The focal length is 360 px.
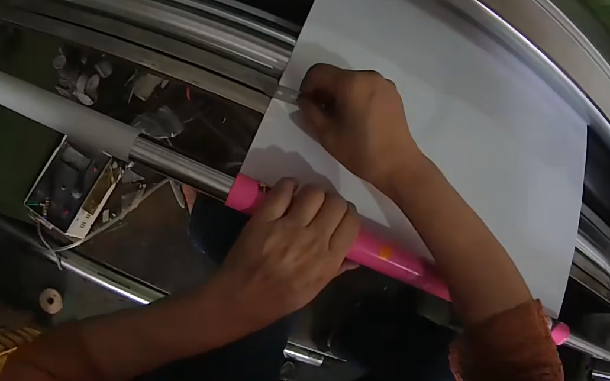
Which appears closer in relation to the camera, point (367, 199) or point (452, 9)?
point (367, 199)

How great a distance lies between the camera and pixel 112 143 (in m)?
0.263

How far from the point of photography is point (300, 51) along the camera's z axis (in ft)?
1.123

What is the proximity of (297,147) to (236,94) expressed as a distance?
0.076 m

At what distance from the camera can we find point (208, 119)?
92.7 centimetres

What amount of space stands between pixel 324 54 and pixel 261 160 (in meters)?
0.129

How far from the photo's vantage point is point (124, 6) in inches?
12.46

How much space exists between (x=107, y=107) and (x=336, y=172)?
0.794m

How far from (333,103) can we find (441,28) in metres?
0.219

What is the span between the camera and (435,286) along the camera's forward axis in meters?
0.323

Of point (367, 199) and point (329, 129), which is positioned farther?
point (367, 199)

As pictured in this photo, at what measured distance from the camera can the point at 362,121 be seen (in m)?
0.269

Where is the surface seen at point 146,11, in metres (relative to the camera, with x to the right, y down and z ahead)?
(-0.159, -0.193, 0.323)

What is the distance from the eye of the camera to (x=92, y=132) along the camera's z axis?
261 millimetres

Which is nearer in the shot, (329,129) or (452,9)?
(329,129)

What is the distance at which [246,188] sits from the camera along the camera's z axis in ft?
0.917

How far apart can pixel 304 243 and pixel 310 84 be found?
5.24 inches

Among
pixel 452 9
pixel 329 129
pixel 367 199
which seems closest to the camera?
pixel 329 129

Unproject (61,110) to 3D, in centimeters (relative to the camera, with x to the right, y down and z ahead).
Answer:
(-21.2, -7.3, 26.3)

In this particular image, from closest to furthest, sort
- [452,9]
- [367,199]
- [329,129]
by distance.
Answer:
1. [329,129]
2. [367,199]
3. [452,9]

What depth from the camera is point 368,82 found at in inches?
10.53

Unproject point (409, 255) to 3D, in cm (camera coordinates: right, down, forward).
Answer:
(9.3, 5.6, 30.5)

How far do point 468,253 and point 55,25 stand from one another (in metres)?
0.451
